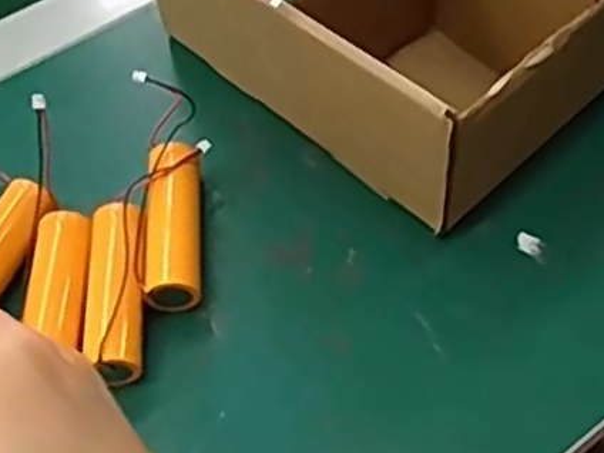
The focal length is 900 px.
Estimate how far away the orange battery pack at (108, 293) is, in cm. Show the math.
Edge pixels: (115, 201), (114, 386)
Physical size ~ 7.2 cm
Size in pixels = sqrt((115 - 114)**2 + (386 - 201)**2) = 185 px
Depth = focal length * physical size / size in pixels = 900 * 7.2 / 185 = 35.0 cm
